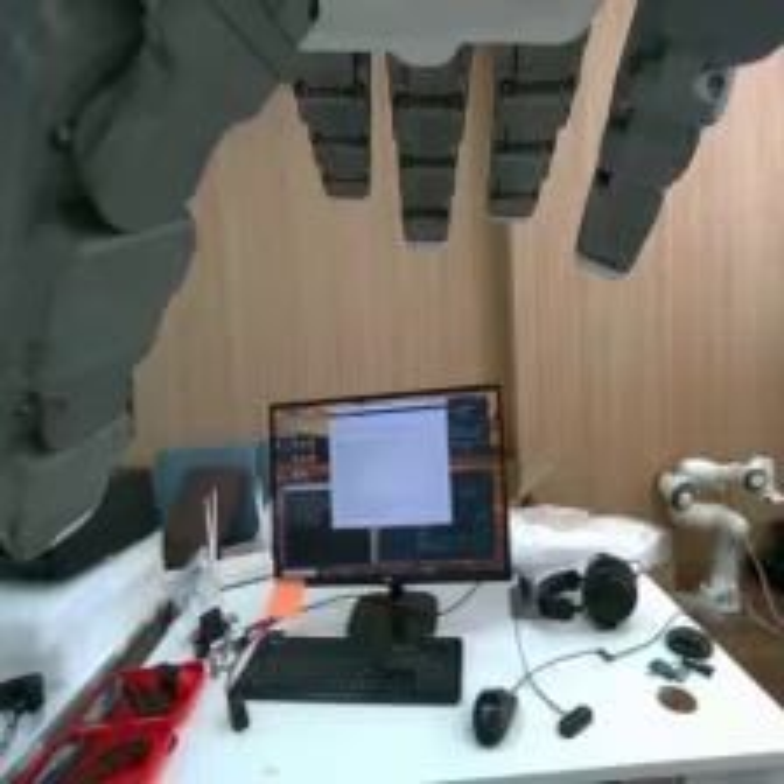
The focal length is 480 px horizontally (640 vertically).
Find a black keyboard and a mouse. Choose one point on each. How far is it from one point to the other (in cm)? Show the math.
Black keyboard: pixel (281, 666), depth ≈ 96.4 cm
Mouse: pixel (495, 712), depth ≈ 77.1 cm
Difference in the image plane ≈ 39.2 cm
Depth difference = 96.4 − 77.1 = 19.3 cm
Total distance = √(difference in the image plane² + depth difference²) = √(39.2² + 19.3²) = 43.7 cm
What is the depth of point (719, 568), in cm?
244.0
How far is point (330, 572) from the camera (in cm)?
109.2
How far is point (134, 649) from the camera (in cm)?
114.7
